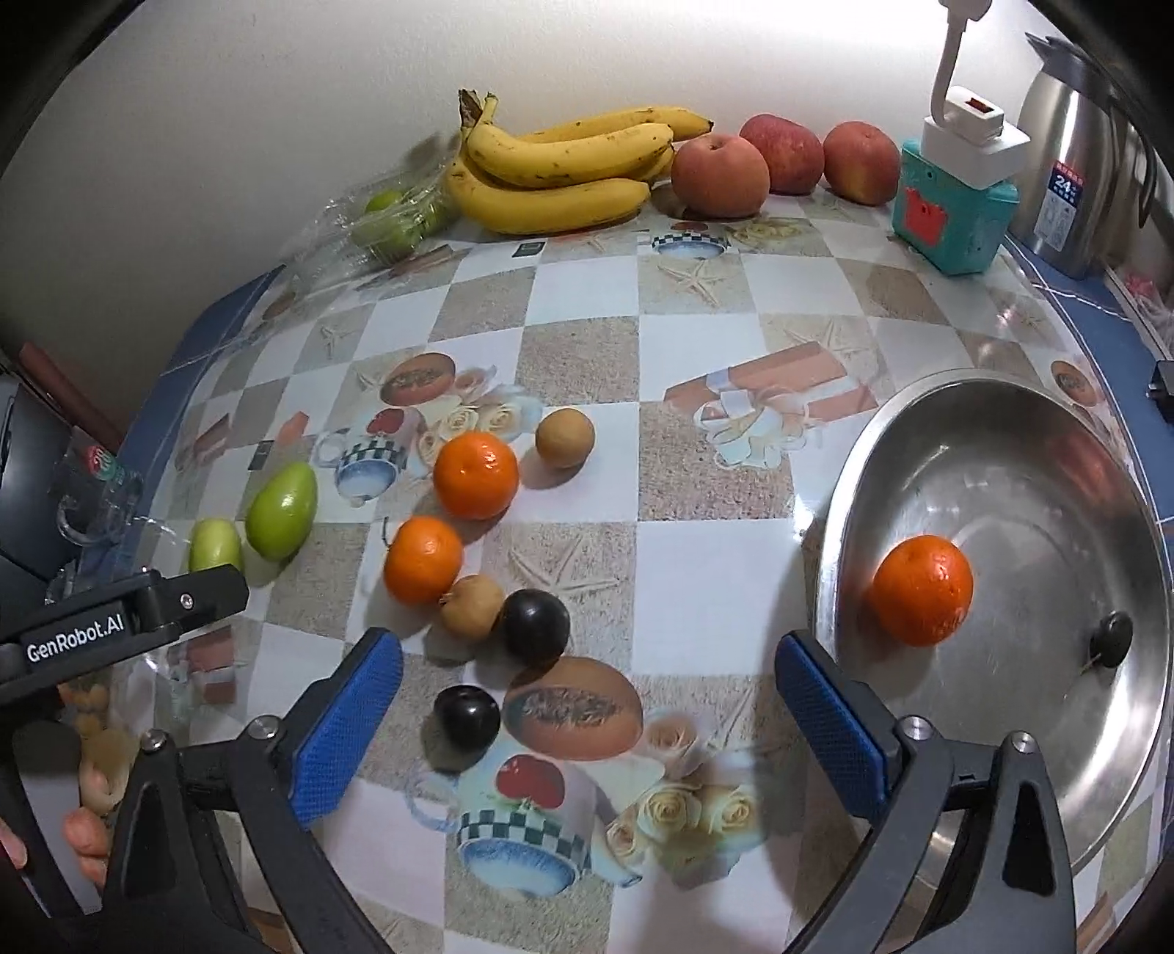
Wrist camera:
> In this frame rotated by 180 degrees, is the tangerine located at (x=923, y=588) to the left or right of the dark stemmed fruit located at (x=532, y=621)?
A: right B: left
B
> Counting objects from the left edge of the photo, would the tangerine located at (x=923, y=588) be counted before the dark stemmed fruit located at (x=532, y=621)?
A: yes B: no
B
